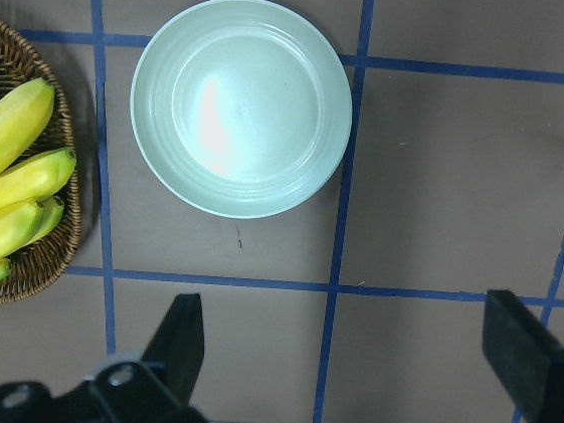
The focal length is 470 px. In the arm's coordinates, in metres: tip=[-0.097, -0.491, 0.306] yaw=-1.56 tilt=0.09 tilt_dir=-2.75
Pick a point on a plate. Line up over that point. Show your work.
Plate: pixel (241, 100)
Where the gripper would land: (316, 138)
Offset right in the image ≈ -0.070 m
Offset up in the image ≈ 0.036 m
Image right, in the arm's axes = (cos(yaw), sin(yaw)) = (cos(-1.56), sin(-1.56)) = (0.011, -1.000)
Image up, in the arm's axes = (-sin(yaw), cos(yaw)) = (1.000, 0.011)
Move = offset right × image right + offset up × image up = -0.070 × (0.011, -1.000) + 0.036 × (1.000, 0.011) = (0.035, 0.070) m
Target = tip + move = (-0.097, -0.491) + (0.035, 0.070) = (-0.062, -0.421) m
Distance to move = √(0.035² + 0.070²) = 0.078 m
Lined up before moving (within 0.02 m)? 0.078 ≥ 0.02, so no
